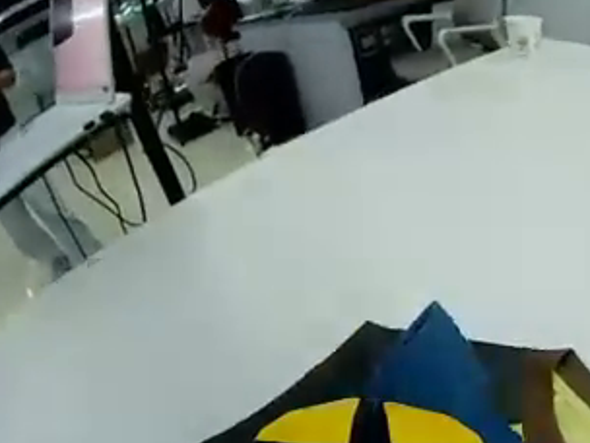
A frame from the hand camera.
Question: nearer the camera? point column 532, row 37 or point column 57, row 405
Answer: Point column 57, row 405.

Question: If I'm looking through this camera, how far away is point column 556, row 222?
Answer: Around 11.1 inches.

Question: Please report how much more distance separates the camera from point column 220, row 239 than from point column 237, row 432.
Answer: Around 7.1 inches.

Question: distance from point column 220, row 239 to point column 532, row 37?
Answer: Around 24.1 inches.

